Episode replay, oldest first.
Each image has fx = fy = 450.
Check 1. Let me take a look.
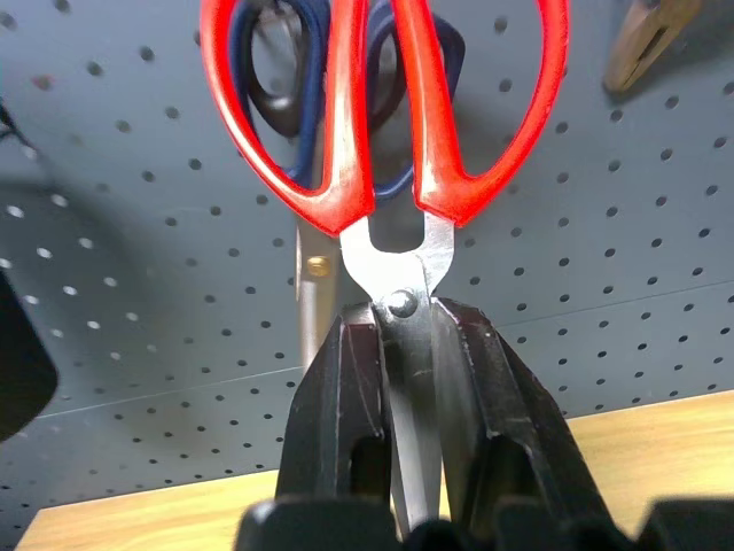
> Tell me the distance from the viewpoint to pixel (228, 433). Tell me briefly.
31.3 cm.
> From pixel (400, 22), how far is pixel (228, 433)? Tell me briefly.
I get 29.0 cm.
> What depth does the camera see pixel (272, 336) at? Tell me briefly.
26.6 cm from the camera.
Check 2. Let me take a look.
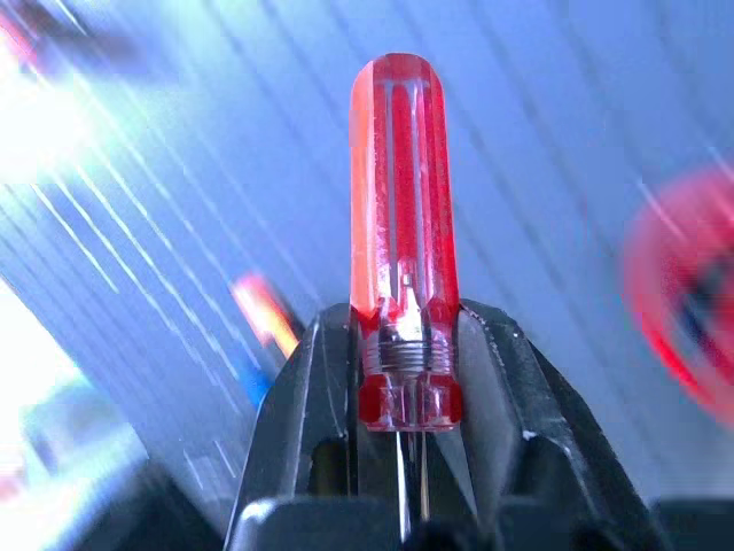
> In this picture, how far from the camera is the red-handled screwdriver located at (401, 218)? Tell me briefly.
Roughly 9.9 cm from the viewpoint.
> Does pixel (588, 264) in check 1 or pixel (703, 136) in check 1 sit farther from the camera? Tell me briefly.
Pixel (588, 264) in check 1 is more distant.
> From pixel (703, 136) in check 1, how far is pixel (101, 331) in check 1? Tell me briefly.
It's about 33.3 cm.
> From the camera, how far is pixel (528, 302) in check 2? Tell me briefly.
22.2 cm or so.
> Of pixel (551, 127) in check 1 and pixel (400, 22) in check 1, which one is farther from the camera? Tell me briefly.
Pixel (551, 127) in check 1 sits farther back.
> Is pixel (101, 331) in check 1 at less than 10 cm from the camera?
no
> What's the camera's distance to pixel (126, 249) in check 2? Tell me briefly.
I'd say 31.3 cm.
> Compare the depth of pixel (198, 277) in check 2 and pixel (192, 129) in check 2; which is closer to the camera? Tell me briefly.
It's pixel (192, 129) in check 2.
